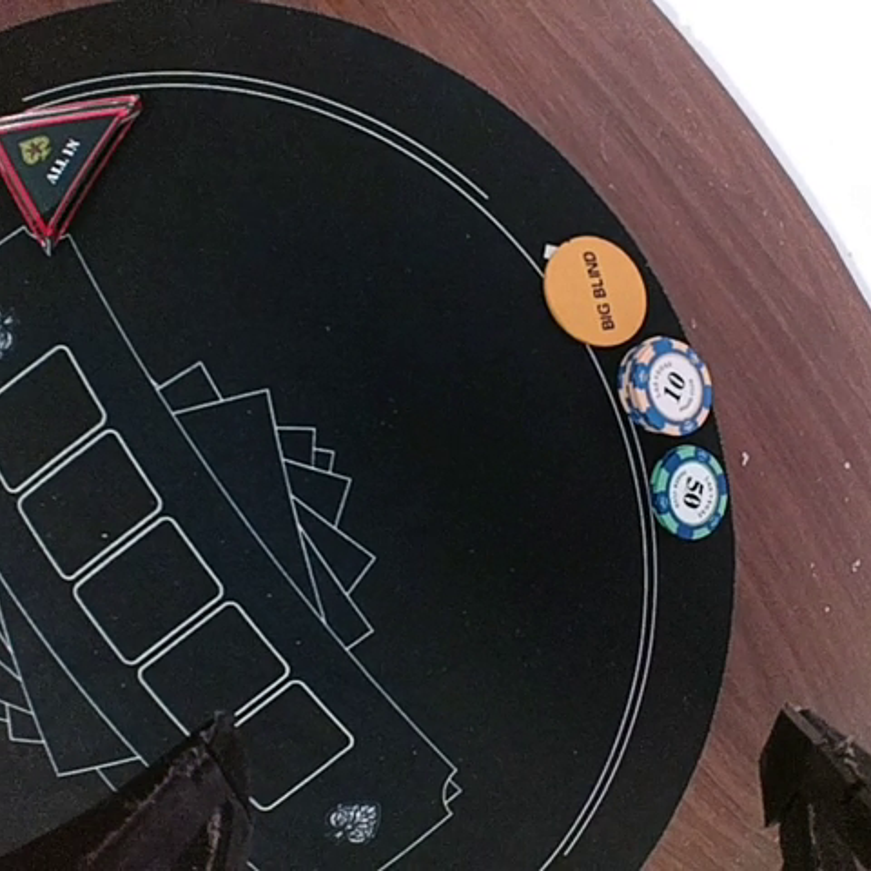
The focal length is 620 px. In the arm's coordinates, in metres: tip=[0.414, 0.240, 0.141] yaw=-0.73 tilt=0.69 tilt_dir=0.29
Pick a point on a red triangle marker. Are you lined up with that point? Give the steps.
Red triangle marker: at (51, 153)
Where the gripper would land if it went straight down: (371, 638)
Gap right in the picture ≈ -0.134 m
Gap up in the picture ≈ 0.170 m
Picture right, in the arm's axes = (cos(yaw), sin(yaw)) = (cos(-0.73), sin(-0.73)) = (0.745, -0.667)
Picture up, in the arm's axes = (-sin(yaw), cos(yaw)) = (0.667, 0.745)
Move = gap right × picture right + gap up × picture up = -0.134 × (0.745, -0.667) + 0.170 × (0.667, 0.745) = (0.014, 0.216) m
New position = tip + move = (0.414, 0.240) + (0.014, 0.216) = (0.428, 0.456) m
Length of the move = √(0.014² + 0.216²) = 0.216 m
Lined up (within 0.02 m)? 0.216 ≥ 0.02, so no
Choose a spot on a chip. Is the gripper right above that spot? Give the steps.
Chip: at (688, 481)
Where the gripper would land if it went straight down: (371, 638)
Gap right in the picture ≈ 0.133 m
Gap up in the picture ≈ 0.056 m
Picture right, in the arm's axes = (cos(yaw), sin(yaw)) = (cos(-0.73), sin(-0.73)) = (0.745, -0.667)
Picture up, in the arm's axes = (-sin(yaw), cos(yaw)) = (0.667, 0.745)
Move = gap right × picture right + gap up × picture up = 0.133 × (0.745, -0.667) + 0.056 × (0.667, 0.745) = (0.136, -0.047) m
New position = tip + move = (0.414, 0.240) + (0.136, -0.047) = (0.550, 0.193) m
Length of the move = √(0.136² + (-0.047)²) = 0.144 m
Lined up (within 0.02 m)? 0.144 ≥ 0.02, so no
